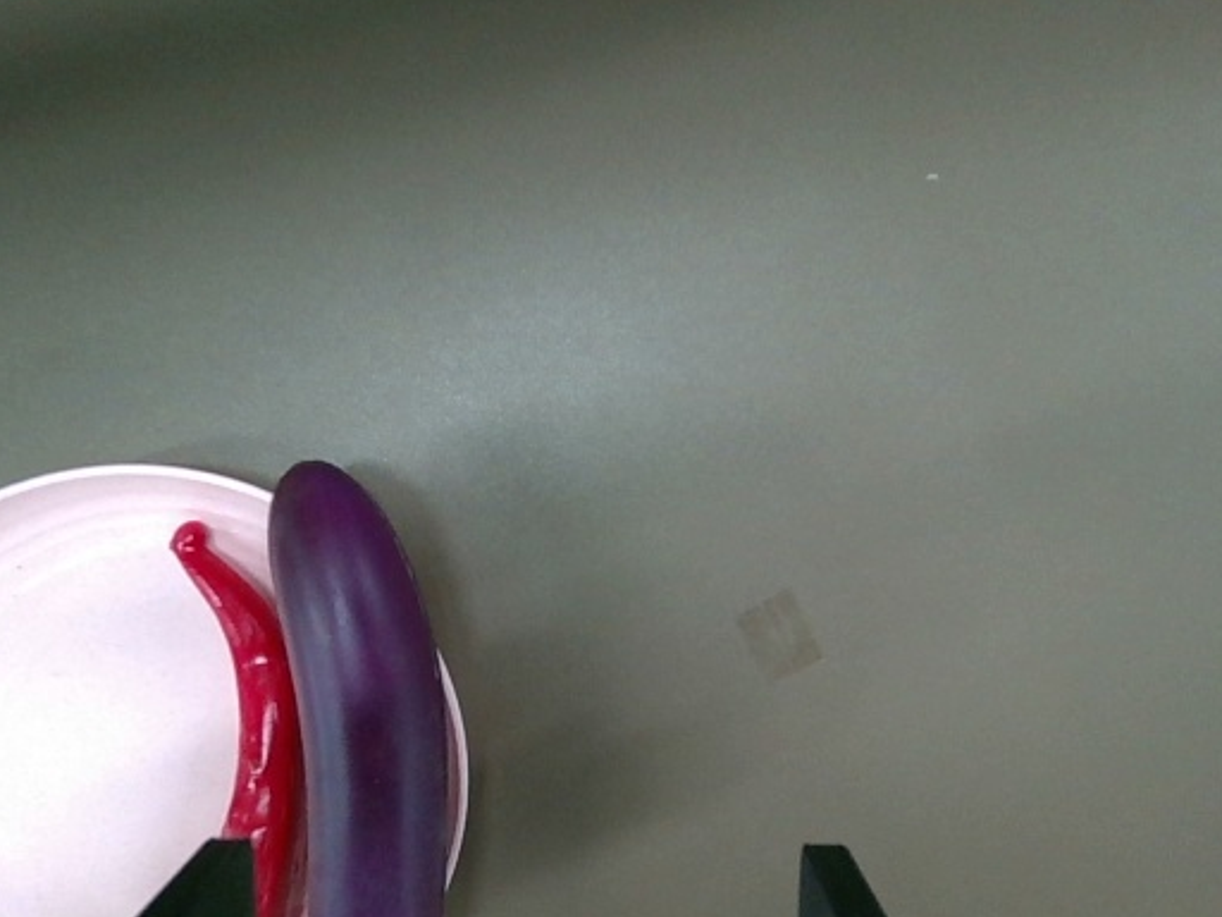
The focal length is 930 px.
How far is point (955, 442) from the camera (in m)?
0.334
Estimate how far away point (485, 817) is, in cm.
32.0
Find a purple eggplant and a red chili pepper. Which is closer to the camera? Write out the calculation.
Purple eggplant: pixel (347, 591), depth ≈ 25.1 cm
Red chili pepper: pixel (266, 805), depth ≈ 28.3 cm
Comparison: 25.1 < 28.3
Closer to the camera: purple eggplant
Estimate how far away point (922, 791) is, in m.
0.339
